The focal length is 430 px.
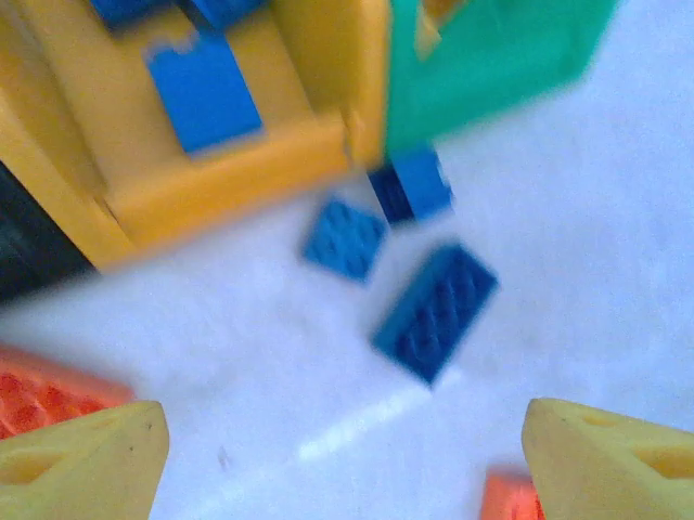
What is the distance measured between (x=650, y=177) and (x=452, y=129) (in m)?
0.163

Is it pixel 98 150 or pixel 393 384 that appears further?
pixel 393 384

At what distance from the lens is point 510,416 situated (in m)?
0.238

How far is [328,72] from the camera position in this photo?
0.173 m

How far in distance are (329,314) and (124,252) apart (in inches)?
3.83

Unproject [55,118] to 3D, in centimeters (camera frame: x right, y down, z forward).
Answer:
(-9.7, -4.9, 14.3)

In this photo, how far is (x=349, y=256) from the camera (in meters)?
0.193

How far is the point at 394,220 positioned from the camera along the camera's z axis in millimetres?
211

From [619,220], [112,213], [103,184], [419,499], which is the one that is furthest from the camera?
[619,220]

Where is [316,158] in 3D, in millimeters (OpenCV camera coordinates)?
(-10, -41, 168)

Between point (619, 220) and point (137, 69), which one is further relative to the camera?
point (619, 220)

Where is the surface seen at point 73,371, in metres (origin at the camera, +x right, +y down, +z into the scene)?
(-0.112, 0.046, 0.176)

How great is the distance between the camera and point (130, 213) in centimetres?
14.4

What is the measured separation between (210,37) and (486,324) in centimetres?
19.2

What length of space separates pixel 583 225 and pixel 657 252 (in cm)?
6.1

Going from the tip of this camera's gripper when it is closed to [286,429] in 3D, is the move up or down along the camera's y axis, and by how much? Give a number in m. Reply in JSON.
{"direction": "down", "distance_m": 0.046}

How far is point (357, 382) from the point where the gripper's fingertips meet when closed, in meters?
0.124

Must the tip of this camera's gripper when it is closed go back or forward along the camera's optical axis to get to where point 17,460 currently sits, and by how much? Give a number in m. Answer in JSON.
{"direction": "back", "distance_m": 0.023}

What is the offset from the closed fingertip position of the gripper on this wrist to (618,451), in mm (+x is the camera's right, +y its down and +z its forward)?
(43, -5, -26)

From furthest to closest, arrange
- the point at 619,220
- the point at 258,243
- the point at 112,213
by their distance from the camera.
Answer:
the point at 619,220 > the point at 258,243 > the point at 112,213

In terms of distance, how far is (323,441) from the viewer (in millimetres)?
209

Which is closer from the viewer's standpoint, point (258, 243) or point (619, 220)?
point (258, 243)

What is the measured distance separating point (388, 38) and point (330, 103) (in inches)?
1.80

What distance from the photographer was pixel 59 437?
73 millimetres

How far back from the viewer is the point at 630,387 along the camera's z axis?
0.859 feet

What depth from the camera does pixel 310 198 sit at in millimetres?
208
